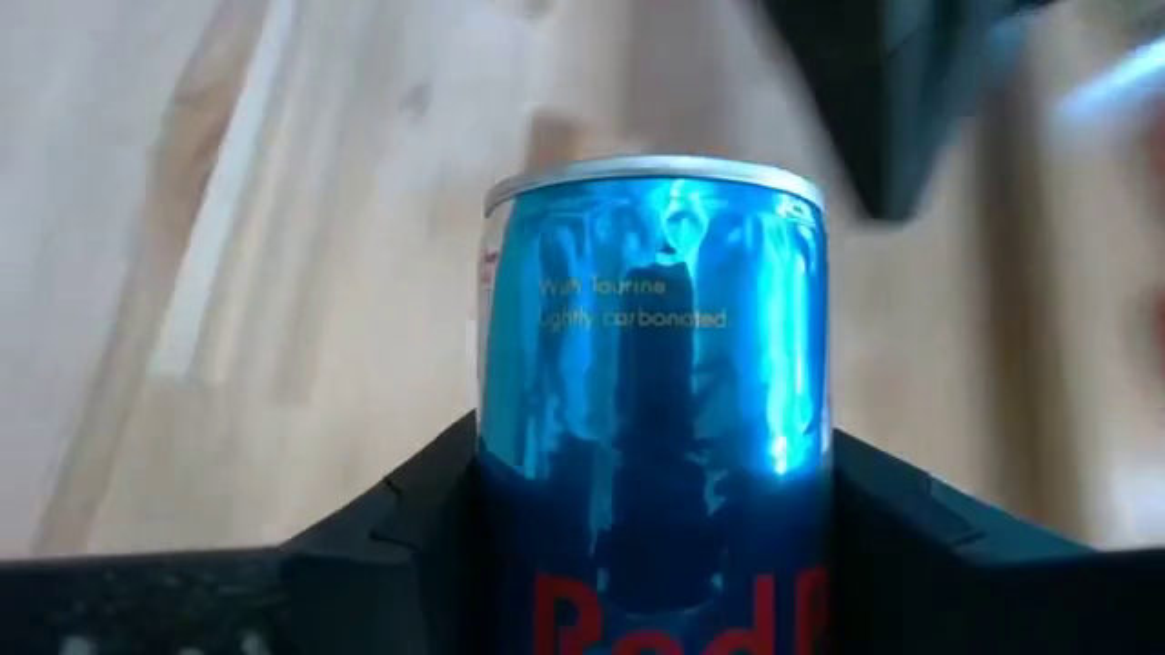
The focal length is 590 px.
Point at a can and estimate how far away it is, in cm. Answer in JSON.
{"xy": [658, 452], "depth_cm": 6.5}
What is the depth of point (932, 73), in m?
0.125
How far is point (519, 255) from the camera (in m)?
0.072
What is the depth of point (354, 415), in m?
0.168
